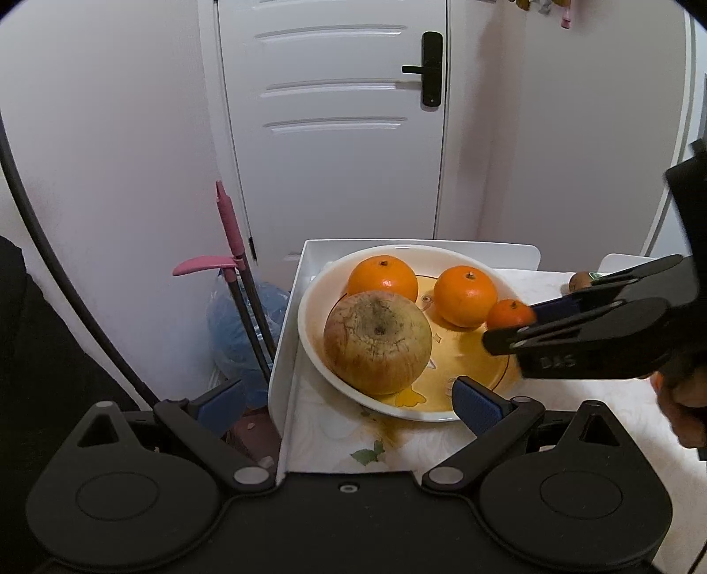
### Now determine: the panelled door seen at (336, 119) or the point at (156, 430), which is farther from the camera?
The panelled door seen at (336, 119).

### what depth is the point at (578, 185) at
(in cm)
56.1cm.

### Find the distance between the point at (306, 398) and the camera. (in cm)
22.7cm.

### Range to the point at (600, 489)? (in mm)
45mm.

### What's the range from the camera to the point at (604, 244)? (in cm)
49.9cm.

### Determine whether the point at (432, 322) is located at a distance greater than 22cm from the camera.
Yes.

